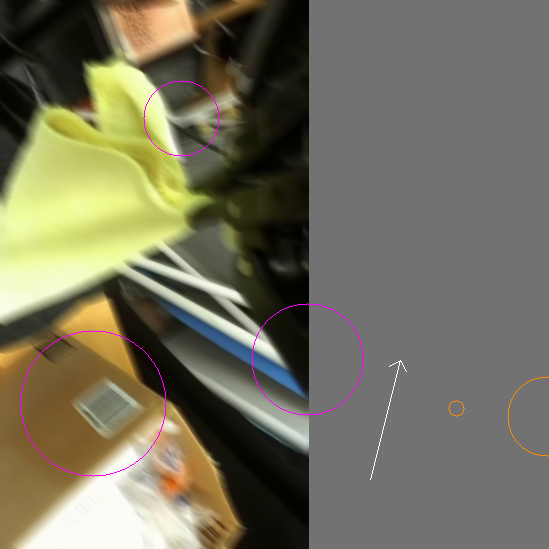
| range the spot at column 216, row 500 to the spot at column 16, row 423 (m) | 0.264 |
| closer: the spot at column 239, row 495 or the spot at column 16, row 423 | spot at column 16, row 423 |
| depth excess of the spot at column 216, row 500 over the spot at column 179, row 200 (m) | 0.349 |
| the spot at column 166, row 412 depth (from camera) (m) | 0.422 |
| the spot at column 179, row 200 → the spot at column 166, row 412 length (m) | 0.316 |
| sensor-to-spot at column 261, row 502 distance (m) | 0.685 |
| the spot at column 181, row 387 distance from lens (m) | 0.937 |
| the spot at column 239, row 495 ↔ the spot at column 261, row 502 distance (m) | 0.041 |
